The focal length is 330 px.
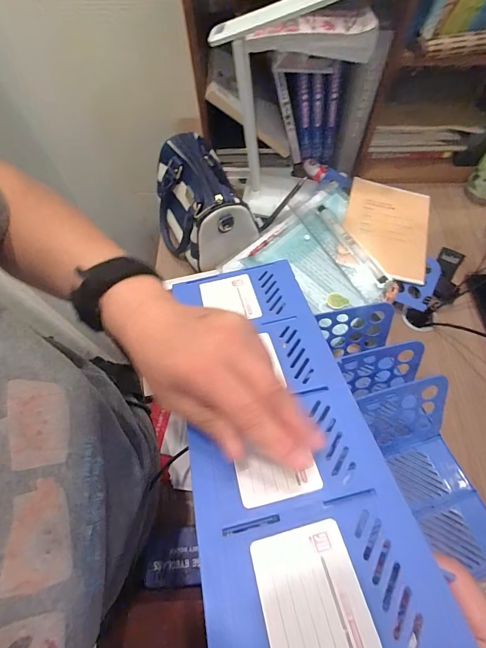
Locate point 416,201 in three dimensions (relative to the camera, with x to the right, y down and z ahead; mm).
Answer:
(368, -260, 678)

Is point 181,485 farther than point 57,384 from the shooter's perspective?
Yes

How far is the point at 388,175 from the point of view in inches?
30.02

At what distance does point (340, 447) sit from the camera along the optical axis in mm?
222

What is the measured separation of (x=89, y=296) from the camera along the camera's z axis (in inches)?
9.68

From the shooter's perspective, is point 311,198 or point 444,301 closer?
point 444,301

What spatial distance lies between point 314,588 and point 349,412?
0.11 m

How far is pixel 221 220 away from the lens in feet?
1.83

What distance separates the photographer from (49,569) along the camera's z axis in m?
0.18

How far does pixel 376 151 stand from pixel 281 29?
36.3 cm

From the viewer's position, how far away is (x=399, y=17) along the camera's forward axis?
49.0cm

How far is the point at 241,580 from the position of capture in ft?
0.57

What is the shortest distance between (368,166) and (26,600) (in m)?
0.87

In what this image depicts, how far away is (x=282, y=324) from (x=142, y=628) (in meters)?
0.38

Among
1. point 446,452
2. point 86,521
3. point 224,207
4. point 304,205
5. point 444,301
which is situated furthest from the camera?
point 304,205

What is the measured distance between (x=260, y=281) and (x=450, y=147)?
70.7 centimetres

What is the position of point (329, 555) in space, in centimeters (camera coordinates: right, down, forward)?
(4.8, 12.7, 17.9)

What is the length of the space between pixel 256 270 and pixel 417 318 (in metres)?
0.42

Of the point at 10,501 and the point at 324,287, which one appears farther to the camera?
the point at 324,287

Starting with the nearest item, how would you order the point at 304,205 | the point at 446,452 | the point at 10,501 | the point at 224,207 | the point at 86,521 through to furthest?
the point at 10,501 → the point at 86,521 → the point at 446,452 → the point at 224,207 → the point at 304,205

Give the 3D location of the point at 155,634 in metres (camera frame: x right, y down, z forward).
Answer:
(-0.095, 0.344, 0.371)

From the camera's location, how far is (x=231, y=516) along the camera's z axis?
196 millimetres

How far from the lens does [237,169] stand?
2.487ft
